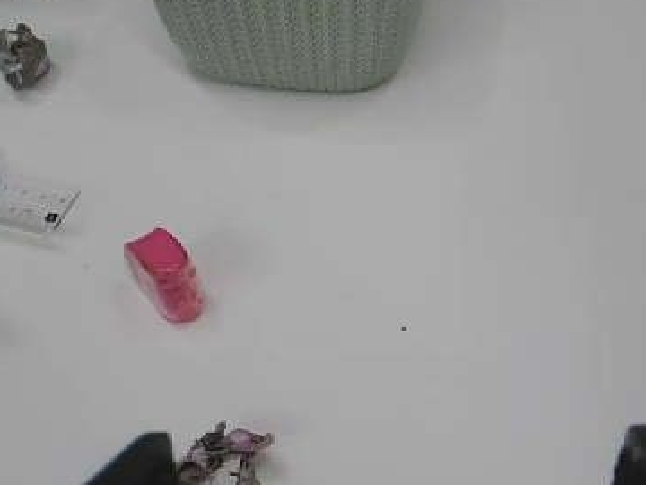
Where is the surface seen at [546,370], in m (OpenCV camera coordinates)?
(0.098, 0.056, 0.379)

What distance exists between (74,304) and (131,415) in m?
0.067

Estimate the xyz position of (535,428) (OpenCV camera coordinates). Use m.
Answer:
(0.089, 0.078, 0.362)

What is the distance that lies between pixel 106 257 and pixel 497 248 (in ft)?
0.616

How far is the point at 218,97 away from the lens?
499mm

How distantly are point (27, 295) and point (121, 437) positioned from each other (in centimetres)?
9.0

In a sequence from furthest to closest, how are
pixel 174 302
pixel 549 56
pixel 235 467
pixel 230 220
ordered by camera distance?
pixel 549 56 > pixel 230 220 > pixel 174 302 > pixel 235 467

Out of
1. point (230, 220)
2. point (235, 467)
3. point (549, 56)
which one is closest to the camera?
point (235, 467)

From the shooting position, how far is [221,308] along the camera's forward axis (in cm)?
41.0

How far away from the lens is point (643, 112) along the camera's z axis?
0.476 m

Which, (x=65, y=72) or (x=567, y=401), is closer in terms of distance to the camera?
(x=567, y=401)

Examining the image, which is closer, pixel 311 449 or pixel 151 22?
pixel 311 449

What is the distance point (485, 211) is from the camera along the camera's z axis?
1.437 feet

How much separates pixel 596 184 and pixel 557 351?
0.348 ft

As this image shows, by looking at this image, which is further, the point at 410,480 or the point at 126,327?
the point at 126,327

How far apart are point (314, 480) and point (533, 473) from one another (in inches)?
3.50

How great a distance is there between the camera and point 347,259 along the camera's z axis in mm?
424

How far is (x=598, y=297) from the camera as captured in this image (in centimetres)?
40.2

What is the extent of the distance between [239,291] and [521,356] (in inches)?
5.25

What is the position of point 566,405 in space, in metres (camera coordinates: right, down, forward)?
(0.104, 0.070, 0.369)

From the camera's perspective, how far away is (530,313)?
0.398 metres

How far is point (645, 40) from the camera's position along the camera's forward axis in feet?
1.683

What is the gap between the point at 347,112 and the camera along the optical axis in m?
0.488
